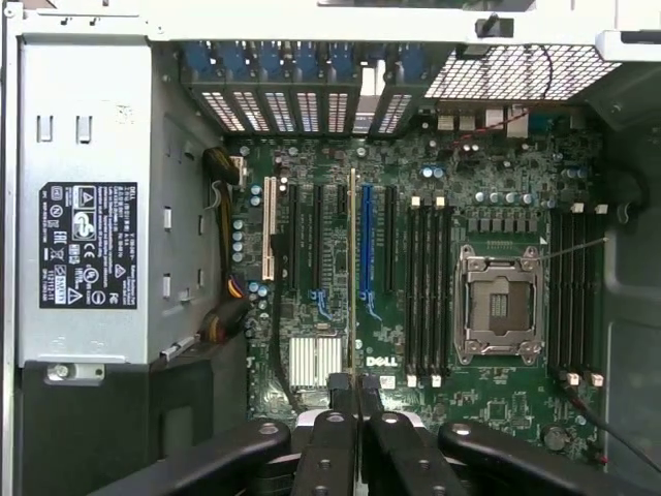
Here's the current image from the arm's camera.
<question>Would you say point (366, 144) or point (36, 115) is farther from the camera?</question>
<answer>point (366, 144)</answer>
<question>how far is point (36, 115) from point (224, 116) in real life
Answer in cm.</question>
<answer>12.5</answer>
<question>point (124, 257) or point (472, 358) nearer to camera</question>
<answer>point (124, 257)</answer>
<question>What depth does the camera see point (224, 116) at in cm?</question>
<answer>30.1</answer>
<question>Depth estimate for point (59, 448), please. Answer in cm.</question>
<answer>20.3</answer>
<question>Depth of point (255, 365) from the viewer in cm?</question>
<answer>35.1</answer>
<question>What's the length of the vector from point (255, 365) to point (59, 448) in cm?</question>
<answer>16.4</answer>
<question>What's the spatial distance between point (124, 257) and point (472, 358) in cm?</question>
<answer>28.4</answer>
